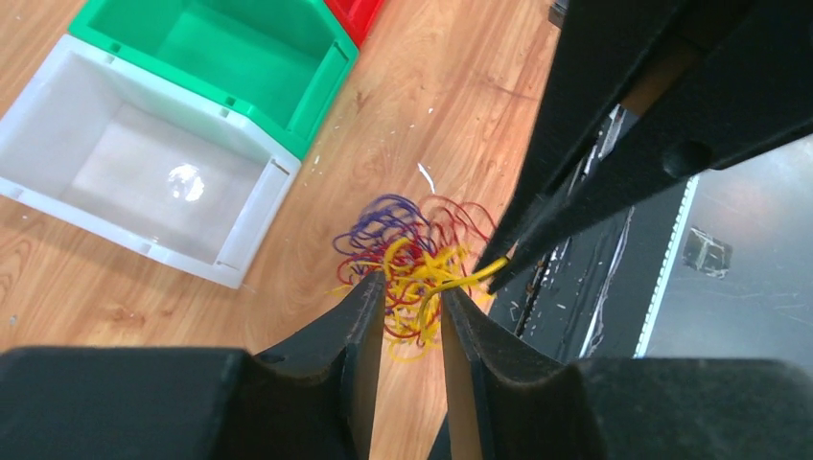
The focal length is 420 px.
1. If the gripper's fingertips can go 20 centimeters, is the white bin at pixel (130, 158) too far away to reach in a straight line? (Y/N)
Y
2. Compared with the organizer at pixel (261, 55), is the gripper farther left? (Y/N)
N
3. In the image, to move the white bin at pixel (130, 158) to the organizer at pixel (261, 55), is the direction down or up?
up
